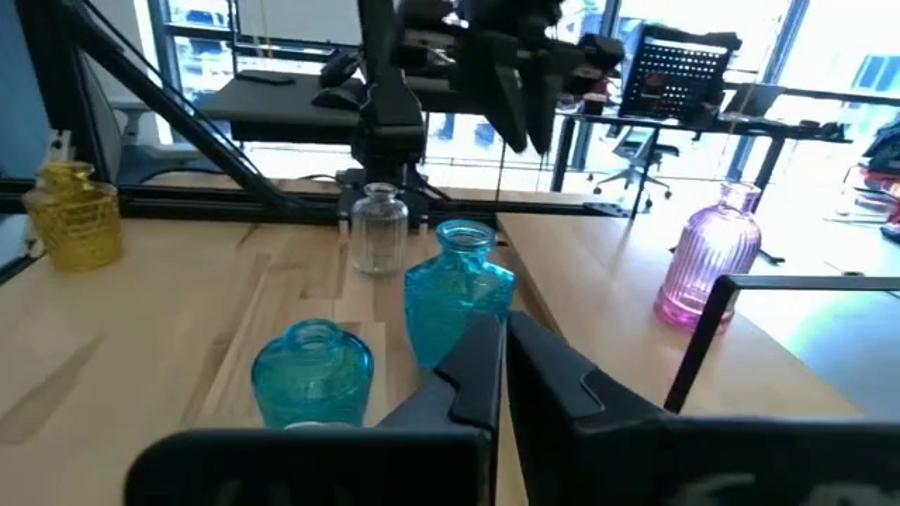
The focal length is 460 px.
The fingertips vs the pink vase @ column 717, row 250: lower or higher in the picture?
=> Lower
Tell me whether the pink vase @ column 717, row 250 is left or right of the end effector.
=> Right
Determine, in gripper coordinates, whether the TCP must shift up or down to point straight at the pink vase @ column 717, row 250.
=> Down
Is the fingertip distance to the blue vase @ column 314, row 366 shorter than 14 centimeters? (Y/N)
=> N
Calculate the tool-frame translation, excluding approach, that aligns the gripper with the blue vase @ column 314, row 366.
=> Left 9.4 centimeters; down 9.7 centimeters
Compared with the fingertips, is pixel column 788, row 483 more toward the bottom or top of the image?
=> Bottom
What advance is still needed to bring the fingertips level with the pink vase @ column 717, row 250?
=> 25.5 centimeters
